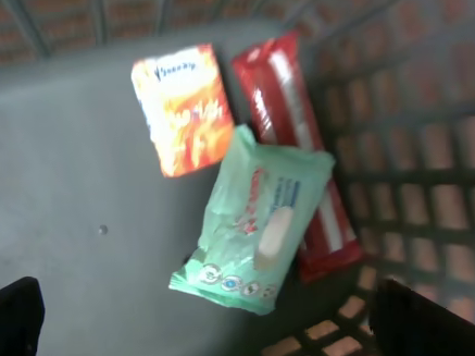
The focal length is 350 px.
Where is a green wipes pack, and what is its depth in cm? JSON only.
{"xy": [262, 222], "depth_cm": 23.1}
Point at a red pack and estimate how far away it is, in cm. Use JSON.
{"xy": [284, 75], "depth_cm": 25.1}
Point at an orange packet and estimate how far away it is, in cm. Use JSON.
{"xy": [180, 108], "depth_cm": 21.9}
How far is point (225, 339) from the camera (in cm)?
25.4
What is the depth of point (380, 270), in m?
0.257
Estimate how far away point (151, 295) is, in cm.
24.6
